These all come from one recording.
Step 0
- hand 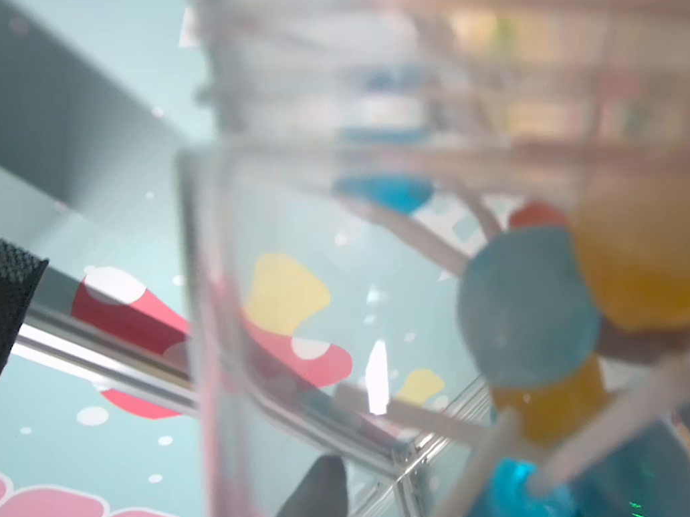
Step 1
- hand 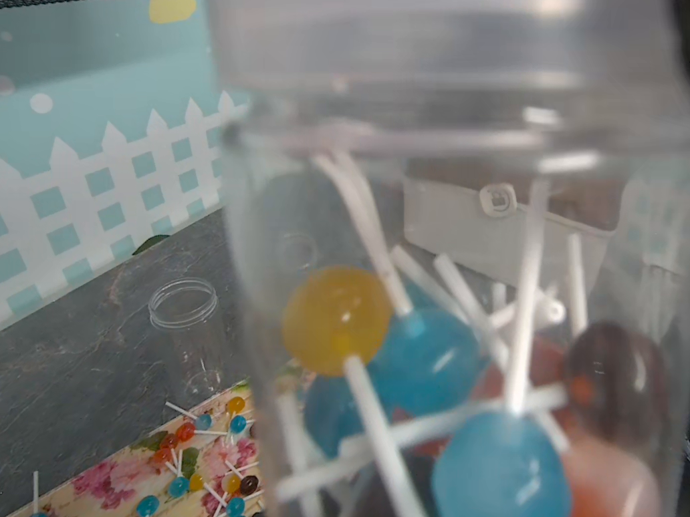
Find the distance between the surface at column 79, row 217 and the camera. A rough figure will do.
About 69 cm
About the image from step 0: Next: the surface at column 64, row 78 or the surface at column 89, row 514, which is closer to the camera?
The surface at column 64, row 78
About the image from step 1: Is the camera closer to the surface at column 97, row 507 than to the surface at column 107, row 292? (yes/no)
Yes
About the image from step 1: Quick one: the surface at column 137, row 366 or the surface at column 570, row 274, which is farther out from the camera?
The surface at column 137, row 366
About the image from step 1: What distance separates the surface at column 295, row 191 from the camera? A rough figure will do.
About 6 cm
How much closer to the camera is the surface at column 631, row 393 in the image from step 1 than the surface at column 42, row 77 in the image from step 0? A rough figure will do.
35 cm
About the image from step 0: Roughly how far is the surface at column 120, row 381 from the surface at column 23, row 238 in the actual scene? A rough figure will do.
About 15 cm
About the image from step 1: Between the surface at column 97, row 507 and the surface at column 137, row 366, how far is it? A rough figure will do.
About 15 cm
